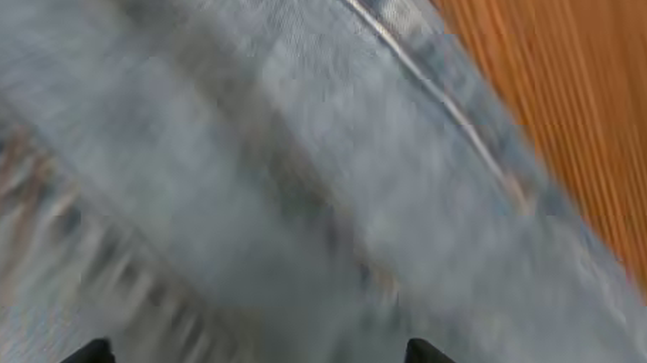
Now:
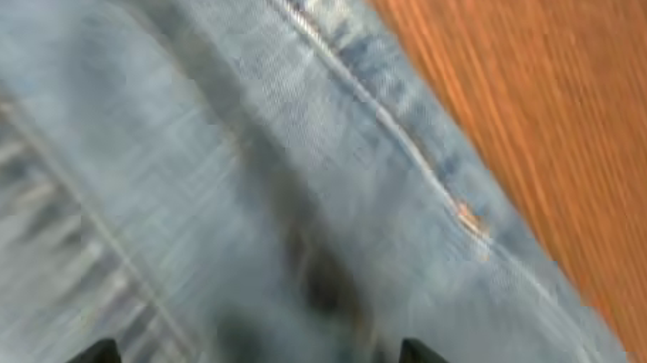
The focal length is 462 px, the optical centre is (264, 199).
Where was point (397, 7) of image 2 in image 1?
out of view
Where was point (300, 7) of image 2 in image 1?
out of view
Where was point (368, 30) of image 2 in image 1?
out of view
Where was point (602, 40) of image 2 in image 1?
out of view
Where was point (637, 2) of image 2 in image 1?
out of view
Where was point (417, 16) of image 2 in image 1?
out of view
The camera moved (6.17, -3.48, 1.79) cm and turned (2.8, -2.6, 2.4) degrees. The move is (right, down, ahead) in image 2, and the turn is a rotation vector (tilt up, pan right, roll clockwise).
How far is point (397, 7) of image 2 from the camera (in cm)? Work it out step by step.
Same point in image 1: out of view, so can't triangulate
Estimated depth ≈ 12.3 cm
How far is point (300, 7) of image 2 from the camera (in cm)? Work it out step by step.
Same point in image 1: out of view, so can't triangulate
Estimated depth ≈ 12.1 cm
